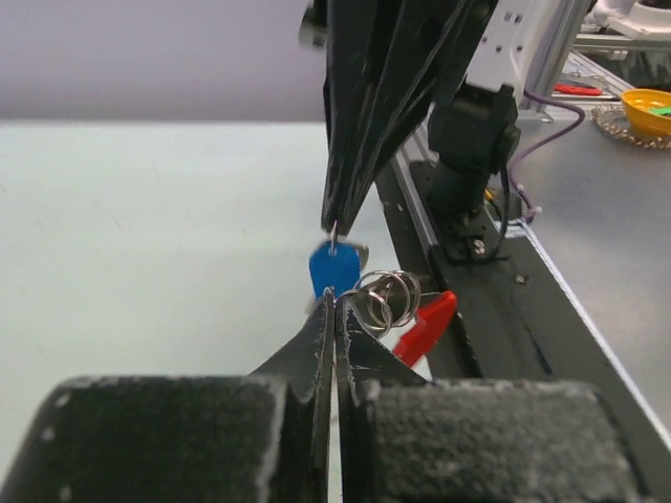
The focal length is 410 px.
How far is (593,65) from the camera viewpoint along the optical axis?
960mm

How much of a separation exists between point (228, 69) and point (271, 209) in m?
0.31

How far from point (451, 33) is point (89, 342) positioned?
1.169 ft

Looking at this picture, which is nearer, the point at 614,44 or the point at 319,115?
the point at 319,115

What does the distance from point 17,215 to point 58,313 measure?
0.18m

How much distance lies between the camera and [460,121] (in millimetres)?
401

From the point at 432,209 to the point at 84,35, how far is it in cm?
57.1

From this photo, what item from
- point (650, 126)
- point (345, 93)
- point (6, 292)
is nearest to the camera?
point (345, 93)

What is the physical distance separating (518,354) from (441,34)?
0.30 m

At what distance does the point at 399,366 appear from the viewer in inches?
3.26

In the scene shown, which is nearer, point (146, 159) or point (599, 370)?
point (599, 370)

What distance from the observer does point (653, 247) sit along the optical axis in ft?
1.55

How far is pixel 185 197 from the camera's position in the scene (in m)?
0.50

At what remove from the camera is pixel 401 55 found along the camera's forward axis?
0.448ft

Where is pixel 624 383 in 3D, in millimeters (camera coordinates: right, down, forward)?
(238, 107, 338)

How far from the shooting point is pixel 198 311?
0.38m

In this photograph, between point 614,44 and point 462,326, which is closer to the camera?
point 462,326

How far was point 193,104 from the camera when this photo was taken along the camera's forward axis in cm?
68.5

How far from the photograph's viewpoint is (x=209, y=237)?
1.482 ft

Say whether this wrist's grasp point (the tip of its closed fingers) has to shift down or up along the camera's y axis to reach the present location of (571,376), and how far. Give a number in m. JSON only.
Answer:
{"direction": "down", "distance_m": 0.085}

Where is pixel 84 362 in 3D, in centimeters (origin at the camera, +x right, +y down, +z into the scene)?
(-20.9, 8.8, 33.2)

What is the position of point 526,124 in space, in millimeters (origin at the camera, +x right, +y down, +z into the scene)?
(323, -225, 700)

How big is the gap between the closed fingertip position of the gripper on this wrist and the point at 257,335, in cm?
22.8

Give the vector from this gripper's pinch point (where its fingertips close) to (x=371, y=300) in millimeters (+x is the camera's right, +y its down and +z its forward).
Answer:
(14, 0, 8)

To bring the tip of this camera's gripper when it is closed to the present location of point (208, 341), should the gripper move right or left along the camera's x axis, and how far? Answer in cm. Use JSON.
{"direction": "left", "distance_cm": 11.2}

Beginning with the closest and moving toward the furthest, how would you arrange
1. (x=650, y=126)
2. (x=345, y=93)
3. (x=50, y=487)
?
(x=50, y=487) → (x=345, y=93) → (x=650, y=126)

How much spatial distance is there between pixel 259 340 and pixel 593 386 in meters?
0.28
